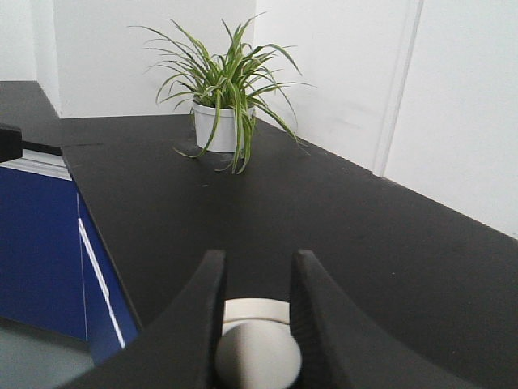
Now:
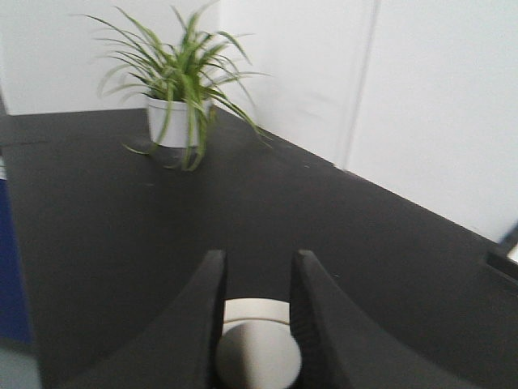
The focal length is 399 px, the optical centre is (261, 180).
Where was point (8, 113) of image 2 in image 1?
[62, 116]
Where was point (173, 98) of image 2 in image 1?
[220, 105]
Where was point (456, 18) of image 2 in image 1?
[499, 36]
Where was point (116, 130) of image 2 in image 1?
[164, 135]
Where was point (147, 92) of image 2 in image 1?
[195, 99]
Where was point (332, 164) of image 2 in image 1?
[369, 171]
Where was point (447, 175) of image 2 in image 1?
[486, 183]
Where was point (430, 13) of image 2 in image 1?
[473, 31]
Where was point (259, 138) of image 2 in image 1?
[297, 145]
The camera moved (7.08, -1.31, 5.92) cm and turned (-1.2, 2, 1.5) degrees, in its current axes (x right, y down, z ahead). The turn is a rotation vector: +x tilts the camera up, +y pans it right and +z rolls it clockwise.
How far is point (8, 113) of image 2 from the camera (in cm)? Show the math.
Match in image 1: (62, 116)
Lens distortion: small
Without the rotation = (62, 116) rotated by (1.2, -2, -1.5) degrees = (42, 112)
Shift in x = 42 - 8 = 34 px
Pixels from centre = 42 - 261 = -219 px
Depth = (focal length * move right - pixels from centre * move ahead) / shift = (399 * 7.08 - (-219) * 5.92) / 34 = (2824.92 - (-1296.48)) / 34 = 4121.4 / 34 = 121.2 cm
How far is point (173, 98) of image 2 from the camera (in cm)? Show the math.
Match in image 1: (220, 105)
Lens distortion: small
Without the rotation = (220, 105) rotated by (1.2, -2, -1.5) degrees = (204, 97)
Shift in x = 204 - 173 = 31 px
Pixels from centre = 204 - 261 = -57 px
Depth = (focal length * move right - pixels from centre * move ahead) / shift = (399 * 7.08 - (-57) * 5.92) / 31 = (2824.92 - (-337.44)) / 31 = 3162.36 / 31 = 102.0 cm
